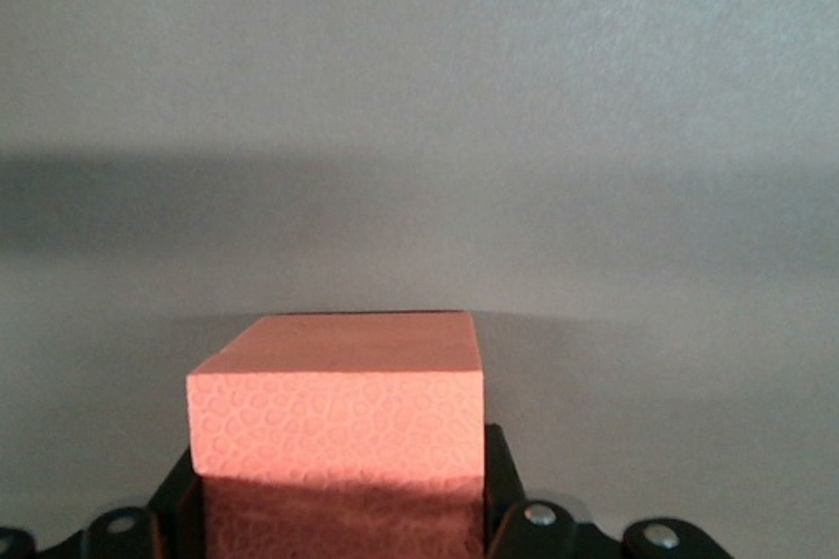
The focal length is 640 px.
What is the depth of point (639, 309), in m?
0.182
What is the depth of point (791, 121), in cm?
17.1
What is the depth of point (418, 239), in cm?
18.1
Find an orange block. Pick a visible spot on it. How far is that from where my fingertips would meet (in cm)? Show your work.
Where the fingertips would meet: pixel (351, 450), depth ≈ 16.4 cm
Orange block: pixel (335, 422), depth ≈ 12.0 cm
Forward = object depth - fingertip depth = 12.0 - 16.4 = -4.4 cm
Right of the fingertips ≈ 0.0 cm
Down from the fingertips ≈ -2.1 cm
Distance = sqrt(forward^2 + right^2 + down^2) = sqrt((-4.4)^2 + 0.0^2 + (-2.1)^2) = 4.9 cm
